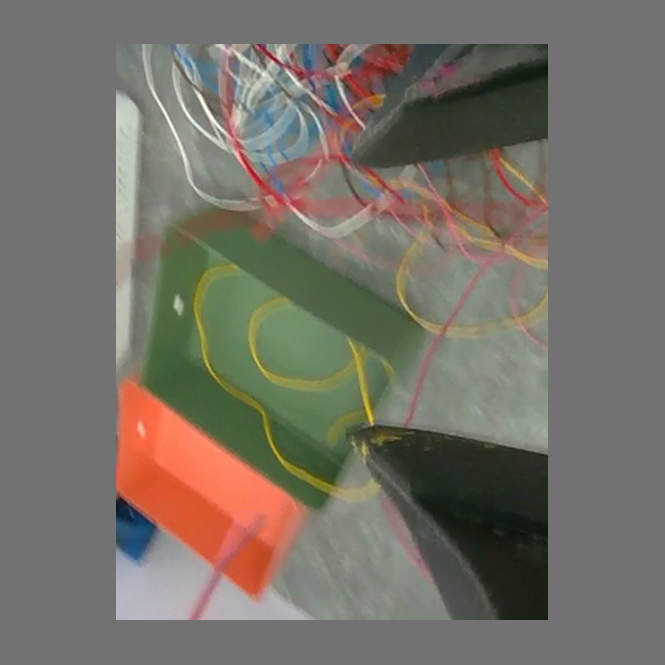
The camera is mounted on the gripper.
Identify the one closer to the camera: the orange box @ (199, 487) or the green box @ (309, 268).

the green box

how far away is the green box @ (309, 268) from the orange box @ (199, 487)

355 millimetres

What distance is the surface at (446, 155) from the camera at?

138 millimetres

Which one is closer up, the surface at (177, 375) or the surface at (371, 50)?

the surface at (371, 50)

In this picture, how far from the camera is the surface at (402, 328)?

425 millimetres

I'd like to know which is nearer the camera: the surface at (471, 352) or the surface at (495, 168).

the surface at (495, 168)

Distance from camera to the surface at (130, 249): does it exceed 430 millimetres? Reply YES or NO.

YES

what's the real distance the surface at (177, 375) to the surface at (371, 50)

345 millimetres

